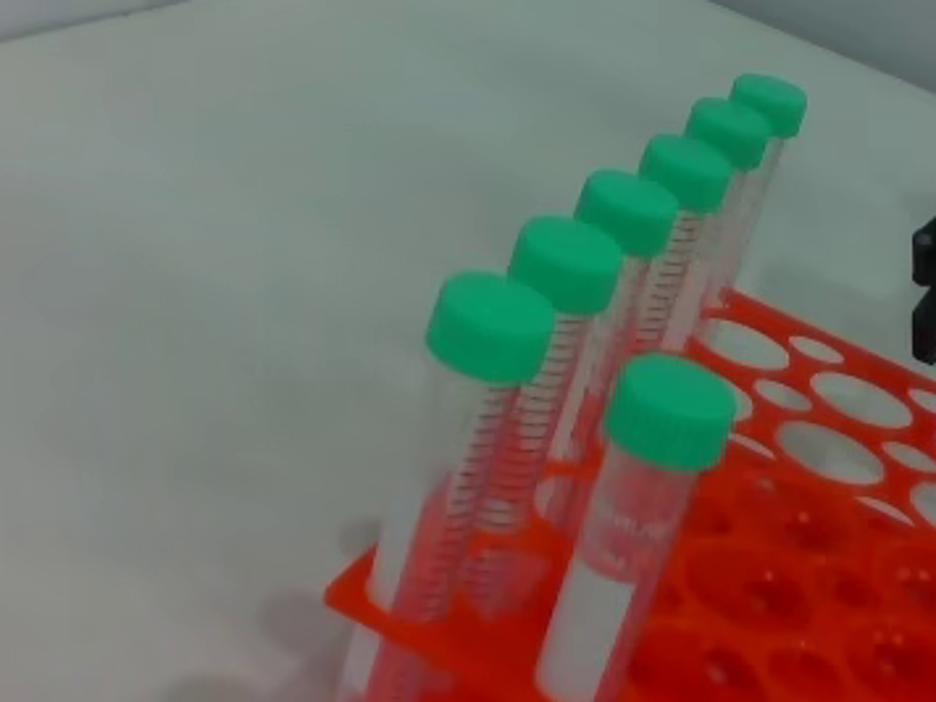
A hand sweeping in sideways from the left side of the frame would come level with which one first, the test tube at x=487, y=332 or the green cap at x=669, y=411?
the test tube
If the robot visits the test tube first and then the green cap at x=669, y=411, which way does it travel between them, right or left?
right
